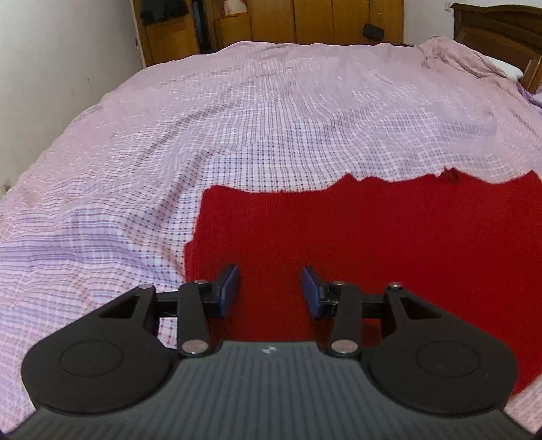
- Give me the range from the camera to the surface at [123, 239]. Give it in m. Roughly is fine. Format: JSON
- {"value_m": 0.20}
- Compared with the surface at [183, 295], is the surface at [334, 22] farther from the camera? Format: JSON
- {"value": true}
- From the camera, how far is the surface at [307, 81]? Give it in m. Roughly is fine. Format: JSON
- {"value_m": 0.55}
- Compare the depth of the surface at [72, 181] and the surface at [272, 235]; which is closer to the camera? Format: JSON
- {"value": "surface at [272, 235]"}
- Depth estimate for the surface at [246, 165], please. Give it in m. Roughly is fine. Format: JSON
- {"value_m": 0.30}
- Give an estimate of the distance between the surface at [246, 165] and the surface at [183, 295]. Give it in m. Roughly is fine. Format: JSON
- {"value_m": 0.23}
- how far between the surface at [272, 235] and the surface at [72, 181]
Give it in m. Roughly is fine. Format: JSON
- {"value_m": 0.35}
